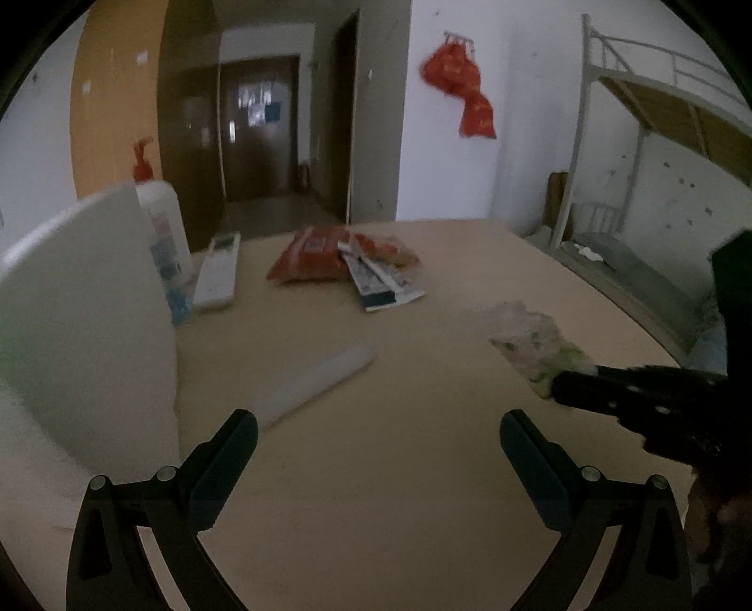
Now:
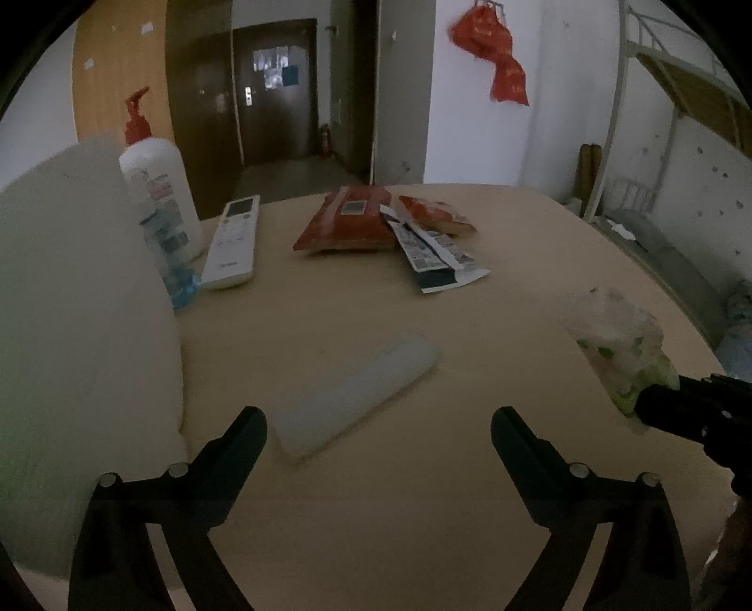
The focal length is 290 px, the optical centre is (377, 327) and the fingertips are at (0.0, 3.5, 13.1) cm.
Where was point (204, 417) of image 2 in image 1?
[193, 411]
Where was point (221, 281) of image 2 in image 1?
[208, 303]
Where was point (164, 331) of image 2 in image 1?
[164, 339]
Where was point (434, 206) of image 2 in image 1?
[383, 242]
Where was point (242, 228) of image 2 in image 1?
[225, 260]
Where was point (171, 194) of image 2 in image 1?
[169, 230]
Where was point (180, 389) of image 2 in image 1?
[174, 387]
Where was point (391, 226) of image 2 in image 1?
[345, 260]
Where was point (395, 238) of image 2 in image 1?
[348, 269]
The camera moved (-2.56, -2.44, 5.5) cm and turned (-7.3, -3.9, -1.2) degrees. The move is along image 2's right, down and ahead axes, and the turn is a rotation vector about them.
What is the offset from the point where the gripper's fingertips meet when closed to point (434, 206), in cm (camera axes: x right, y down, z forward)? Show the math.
Same point in image 1: (383, 242)
Lens distortion: too large to triangulate
Depth: about 27.0 cm
Right of the camera: about 5.8 cm
Down from the camera: about -12.1 cm
Offset = (right, down, depth) - fingertips = (5.8, -12.1, 27.0) - (0.0, 3.5, 13.1) = (5.8, -15.6, 13.9) cm
If I closed now, would that point be between the fingertips? no
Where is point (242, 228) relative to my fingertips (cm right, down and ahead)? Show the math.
Same point in image 1: (225, 260)
Lens distortion: too large to triangulate
Depth: about 26.8 cm
Right of the camera: about -14.1 cm
Down from the camera: about -10.3 cm
Offset = (right, down, depth) - fingertips = (-14.1, -10.3, 26.8) - (0.0, 3.5, 13.1) = (-14.1, -13.8, 13.7) cm
If I closed now, would that point be between the fingertips? no
